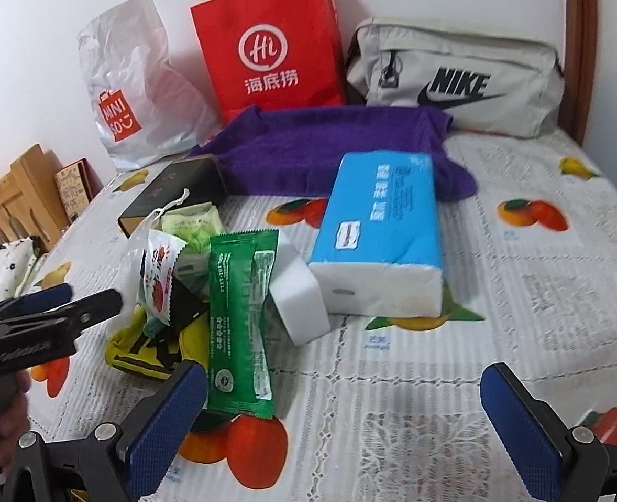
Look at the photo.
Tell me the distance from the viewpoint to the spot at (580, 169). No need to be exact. 0.33 metres
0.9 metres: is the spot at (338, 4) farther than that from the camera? No
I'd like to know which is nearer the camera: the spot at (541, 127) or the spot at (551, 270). The spot at (551, 270)
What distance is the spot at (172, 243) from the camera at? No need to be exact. 0.22 metres
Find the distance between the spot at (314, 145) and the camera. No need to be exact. 0.47 metres
